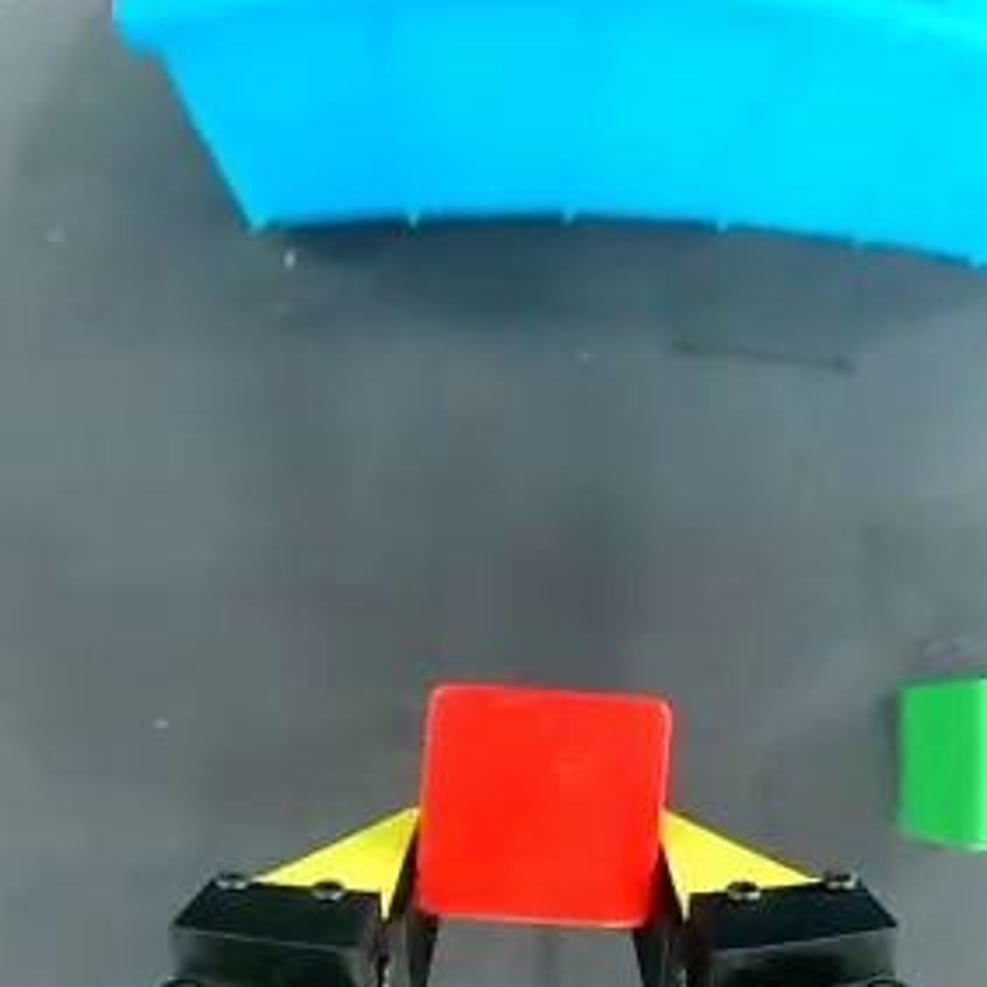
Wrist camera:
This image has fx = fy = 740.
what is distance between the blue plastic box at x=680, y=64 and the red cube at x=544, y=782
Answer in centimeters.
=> About 11.6 cm
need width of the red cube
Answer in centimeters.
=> About 3.2 cm
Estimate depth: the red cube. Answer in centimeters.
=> About 9.3 cm
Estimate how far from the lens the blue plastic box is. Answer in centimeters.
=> About 10.5 cm
